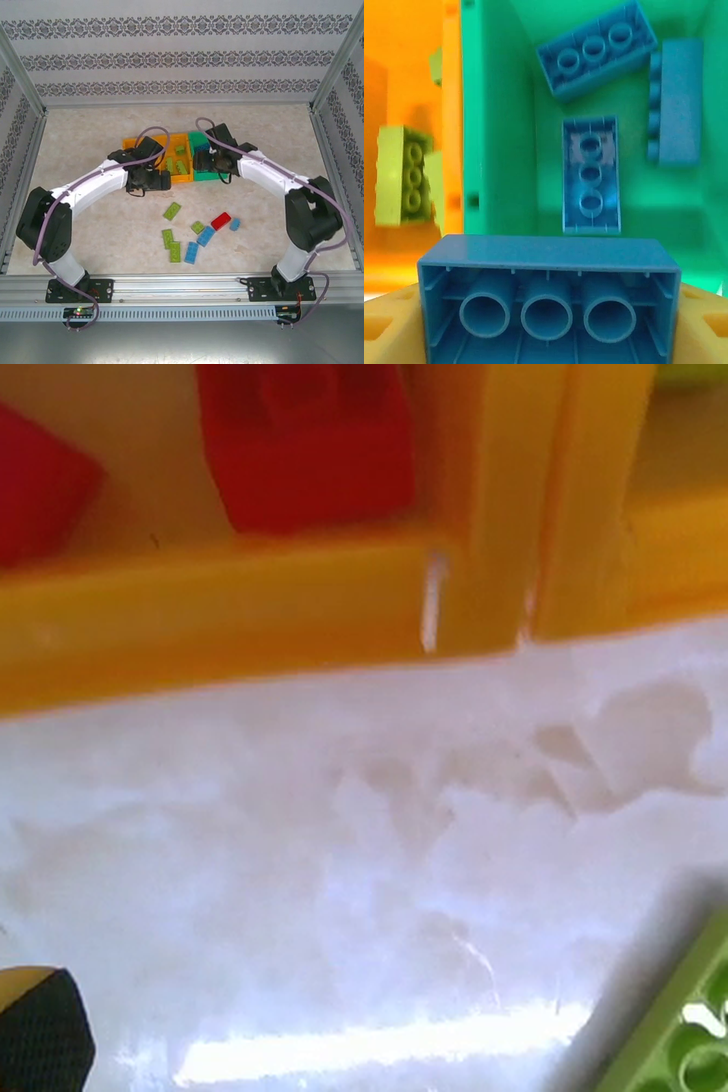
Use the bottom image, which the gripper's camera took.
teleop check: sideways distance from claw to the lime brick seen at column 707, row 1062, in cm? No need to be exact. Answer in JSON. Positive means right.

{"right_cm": 5}

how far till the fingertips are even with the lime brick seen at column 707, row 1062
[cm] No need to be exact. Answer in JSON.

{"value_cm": 7}

